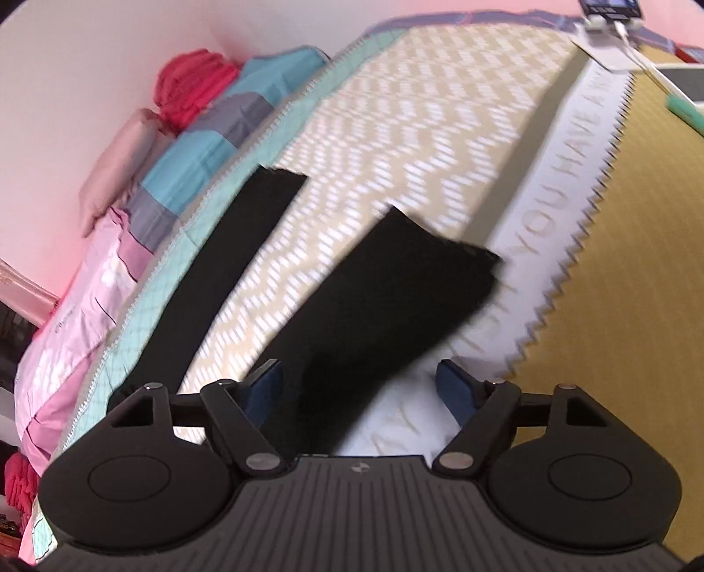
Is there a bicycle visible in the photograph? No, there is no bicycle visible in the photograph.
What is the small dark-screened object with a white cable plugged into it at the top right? A small electronic device, possibly a phone
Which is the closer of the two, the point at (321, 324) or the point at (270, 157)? point at (321, 324)
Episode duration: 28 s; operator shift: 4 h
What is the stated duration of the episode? 28 s
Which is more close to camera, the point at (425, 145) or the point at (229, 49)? point at (425, 145)
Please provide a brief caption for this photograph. Black fabric strips on layered textiles
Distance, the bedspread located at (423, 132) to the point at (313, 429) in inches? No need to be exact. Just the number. 10
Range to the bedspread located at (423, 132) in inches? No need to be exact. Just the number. 11
